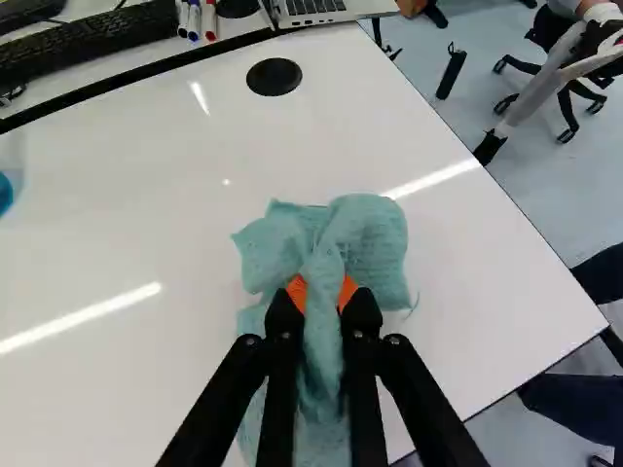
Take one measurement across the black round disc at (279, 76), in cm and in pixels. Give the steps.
Real size ≈ 8.8 cm
Endpoints: (246, 76), (301, 76)
Size in the image = 301 - 246 = 55 px
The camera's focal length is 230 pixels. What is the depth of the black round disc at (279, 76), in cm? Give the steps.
Depth = focal length * real size / size in the image = 230 * 8.8 / 55 = 36.8 cm
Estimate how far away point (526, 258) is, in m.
0.26
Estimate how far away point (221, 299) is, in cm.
24.9
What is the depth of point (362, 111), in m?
0.34
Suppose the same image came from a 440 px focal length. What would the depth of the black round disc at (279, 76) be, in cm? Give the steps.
Depth = focal length * real size / size in the image = 440 * 8.8 / 55 = 70.4 cm
